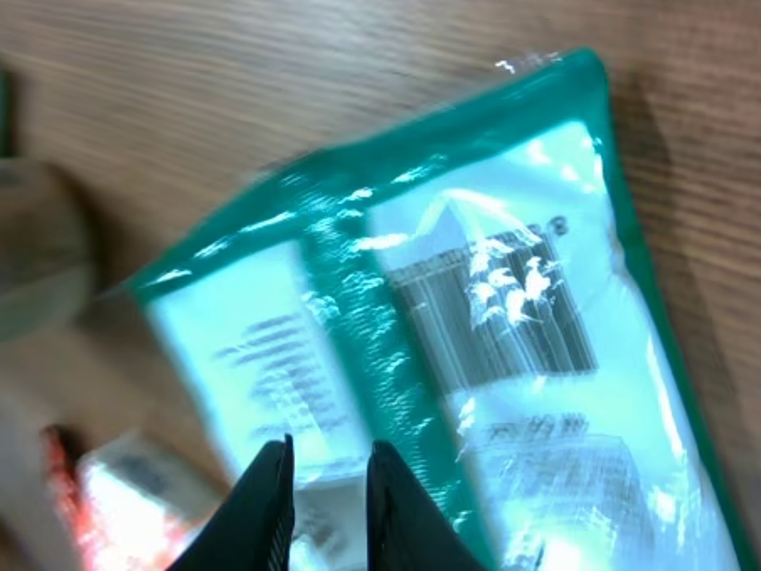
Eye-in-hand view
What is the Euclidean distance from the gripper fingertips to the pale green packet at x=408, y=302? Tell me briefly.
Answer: The gap is 0.038 m.
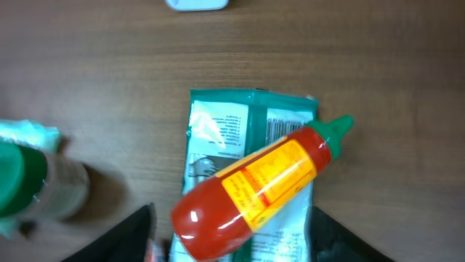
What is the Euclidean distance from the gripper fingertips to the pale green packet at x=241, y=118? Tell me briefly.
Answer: The gap is 0.164 m.
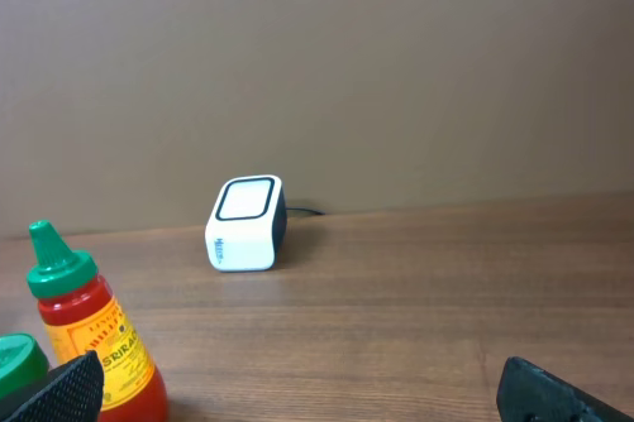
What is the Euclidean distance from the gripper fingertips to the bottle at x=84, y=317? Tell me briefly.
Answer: The gap is 0.219 m.
